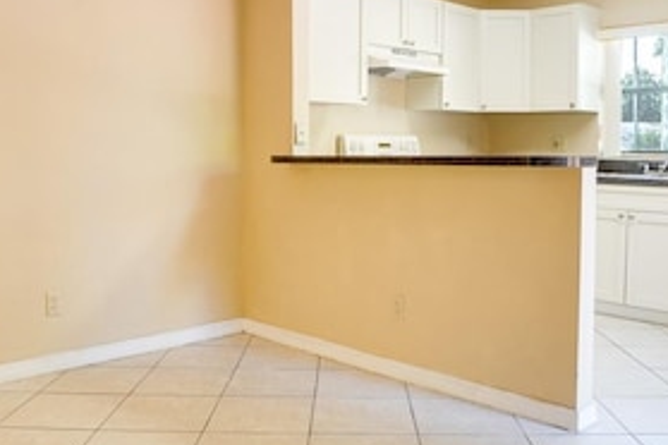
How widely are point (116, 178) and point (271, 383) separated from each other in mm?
1439

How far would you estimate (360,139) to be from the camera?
15.6 feet

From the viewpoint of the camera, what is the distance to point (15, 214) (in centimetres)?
333

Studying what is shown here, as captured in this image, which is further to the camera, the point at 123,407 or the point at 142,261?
the point at 142,261

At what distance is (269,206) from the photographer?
4.04 m

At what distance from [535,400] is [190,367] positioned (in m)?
1.79

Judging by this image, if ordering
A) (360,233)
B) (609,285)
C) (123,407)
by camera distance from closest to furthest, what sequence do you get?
(123,407), (360,233), (609,285)

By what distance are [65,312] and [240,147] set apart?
4.69ft

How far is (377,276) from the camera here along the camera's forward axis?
3.48 m

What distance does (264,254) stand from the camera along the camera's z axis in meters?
4.09

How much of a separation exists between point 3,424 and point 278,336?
5.31 ft

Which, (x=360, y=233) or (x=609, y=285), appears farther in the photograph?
(x=609, y=285)

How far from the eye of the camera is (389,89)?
17.0 ft

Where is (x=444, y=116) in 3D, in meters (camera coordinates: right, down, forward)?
(0.95, -0.93, 5.54)

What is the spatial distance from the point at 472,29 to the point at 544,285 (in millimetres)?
3103

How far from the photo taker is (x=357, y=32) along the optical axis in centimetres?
441

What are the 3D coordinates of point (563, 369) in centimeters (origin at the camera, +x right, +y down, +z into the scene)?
(96, 61, 276)

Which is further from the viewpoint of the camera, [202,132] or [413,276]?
[202,132]

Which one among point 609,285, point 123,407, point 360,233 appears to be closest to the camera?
point 123,407

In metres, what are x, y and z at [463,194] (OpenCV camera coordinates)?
(0.61, -0.14, 3.06)

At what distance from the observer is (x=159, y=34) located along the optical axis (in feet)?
12.3

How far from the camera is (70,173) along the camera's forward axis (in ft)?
11.5

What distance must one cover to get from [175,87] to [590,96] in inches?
129
